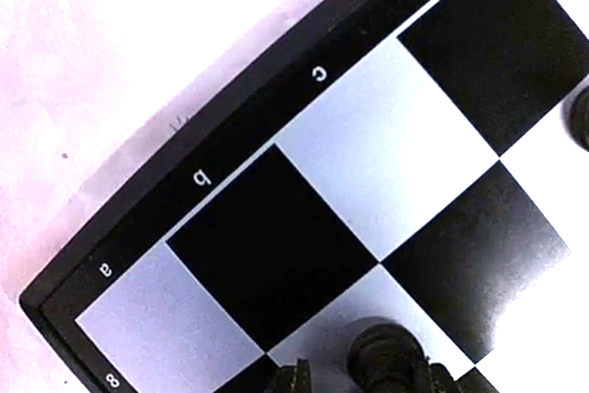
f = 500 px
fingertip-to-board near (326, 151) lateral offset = Left by 0.7 centimetres.
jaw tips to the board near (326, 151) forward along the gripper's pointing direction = 2.4 centimetres.
